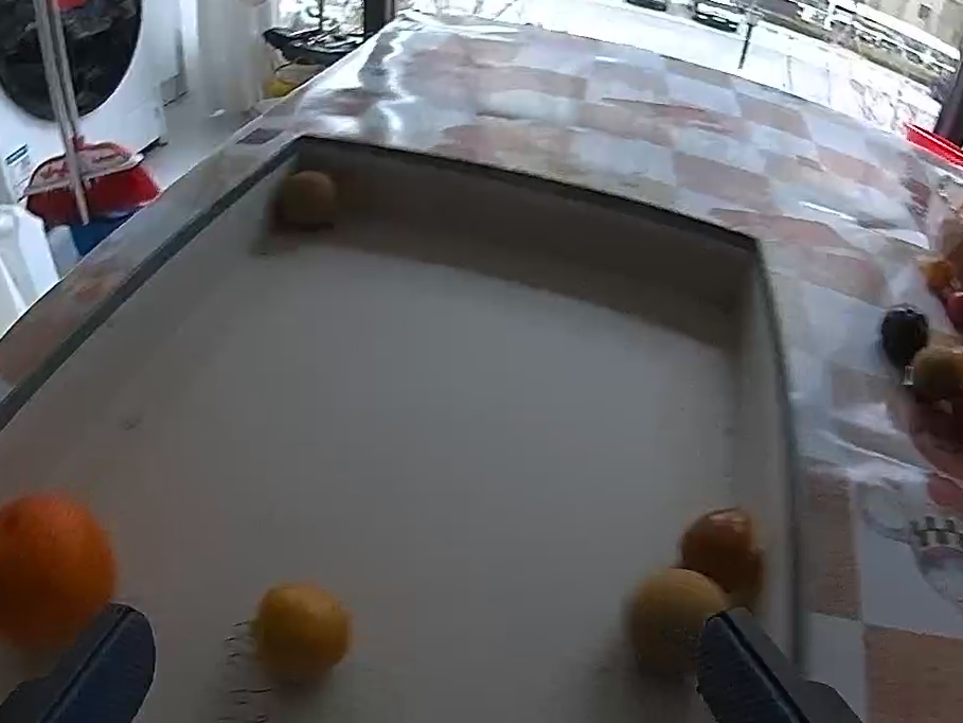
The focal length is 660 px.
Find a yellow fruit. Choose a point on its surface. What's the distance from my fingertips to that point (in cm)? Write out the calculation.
Where the fingertips would meet: at (420, 593), depth: about 13.1 cm
Yellow fruit: at (300, 627), depth: about 13.7 cm
Ahead = object depth - fingertip depth = 13.7 - 13.1 = 0.6 cm
Right of the fingertips: about -2.7 cm
Down from the fingertips: about 1.0 cm
Distance = sqrt(ahead^2 + right^2 + down^2) = sqrt(0.6^2 + (-2.7)^2 + 1.0^2) = 2.9 cm
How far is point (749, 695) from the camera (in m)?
0.085
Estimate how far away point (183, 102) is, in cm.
172.6
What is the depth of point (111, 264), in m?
0.263
